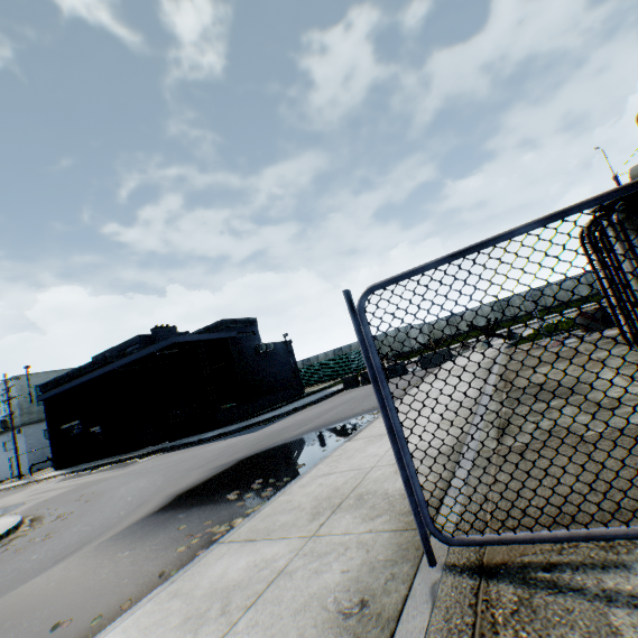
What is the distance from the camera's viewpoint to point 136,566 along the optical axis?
17.0 feet

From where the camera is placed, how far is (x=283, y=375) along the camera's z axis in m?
30.6

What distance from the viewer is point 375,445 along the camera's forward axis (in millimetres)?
6734

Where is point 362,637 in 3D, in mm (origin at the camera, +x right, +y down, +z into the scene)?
(277, 1974, 2301)

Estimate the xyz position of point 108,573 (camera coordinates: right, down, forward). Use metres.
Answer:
(-2.94, 3.57, 5.28)

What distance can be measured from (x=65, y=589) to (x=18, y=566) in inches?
115

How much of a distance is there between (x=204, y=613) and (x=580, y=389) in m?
6.36

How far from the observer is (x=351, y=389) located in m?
22.9

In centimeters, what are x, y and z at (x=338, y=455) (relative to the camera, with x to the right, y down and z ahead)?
(38, 258, 686)

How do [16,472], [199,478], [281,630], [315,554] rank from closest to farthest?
[281,630] < [315,554] < [199,478] < [16,472]

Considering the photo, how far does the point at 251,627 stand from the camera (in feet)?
9.03

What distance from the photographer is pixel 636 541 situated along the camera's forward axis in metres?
2.33

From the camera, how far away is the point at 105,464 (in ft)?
75.0

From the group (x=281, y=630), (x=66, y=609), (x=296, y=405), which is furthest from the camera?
(x=296, y=405)

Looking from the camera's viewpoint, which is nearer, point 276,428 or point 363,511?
point 363,511

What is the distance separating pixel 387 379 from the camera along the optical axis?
291 centimetres

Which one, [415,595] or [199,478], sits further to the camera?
[199,478]

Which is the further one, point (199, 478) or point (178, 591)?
point (199, 478)

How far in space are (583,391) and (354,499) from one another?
172 inches

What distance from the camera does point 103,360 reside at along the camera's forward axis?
2693 cm

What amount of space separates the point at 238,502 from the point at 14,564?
185 inches

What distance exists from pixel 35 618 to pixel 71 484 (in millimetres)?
16872

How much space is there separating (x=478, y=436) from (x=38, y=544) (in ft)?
31.3
